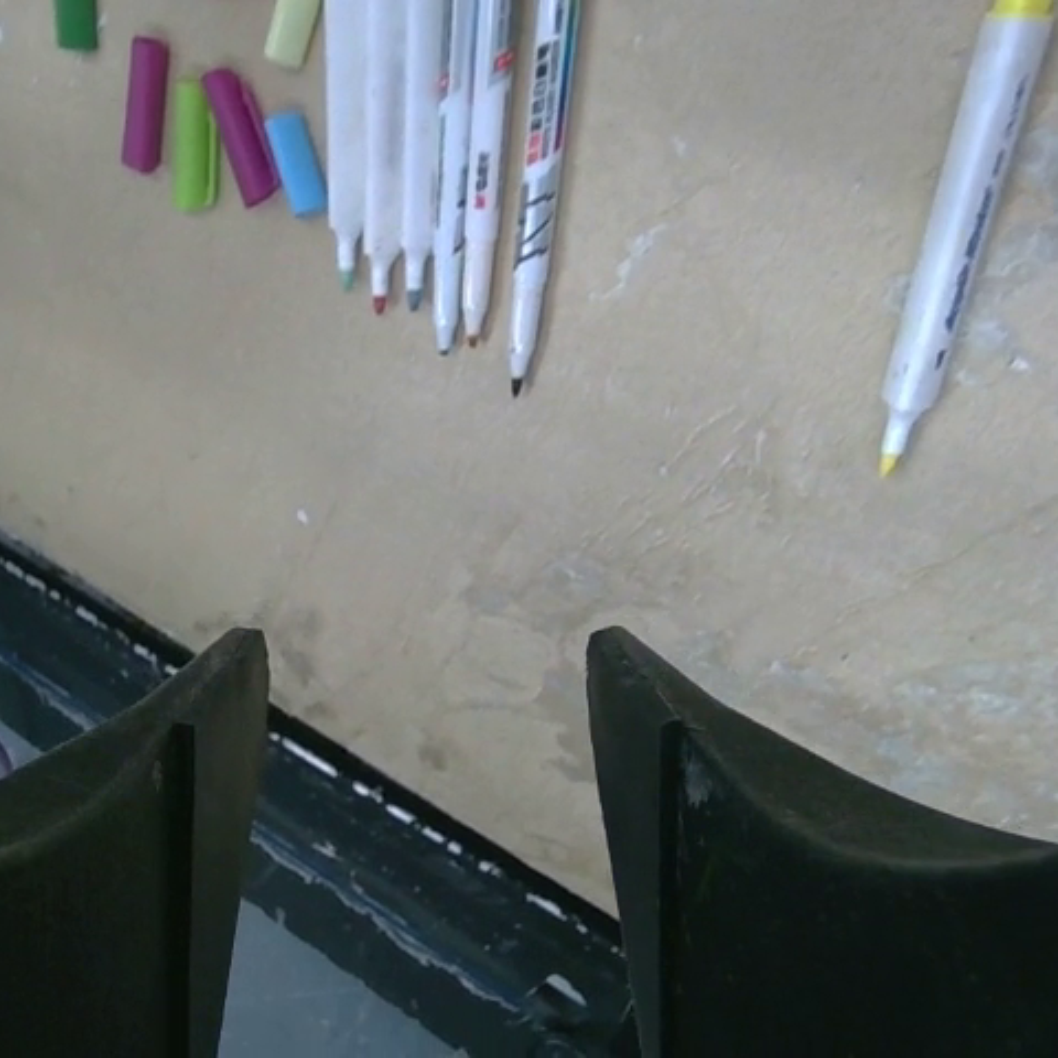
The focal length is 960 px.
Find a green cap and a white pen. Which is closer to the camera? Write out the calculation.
Green cap: at (195, 131), depth ~ 31.2 cm
White pen: at (492, 60), depth ~ 25.4 cm
Depths: 25.4 < 31.2
Closer to the camera: white pen
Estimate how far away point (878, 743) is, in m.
0.282
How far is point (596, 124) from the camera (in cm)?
25.6
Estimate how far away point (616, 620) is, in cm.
31.2
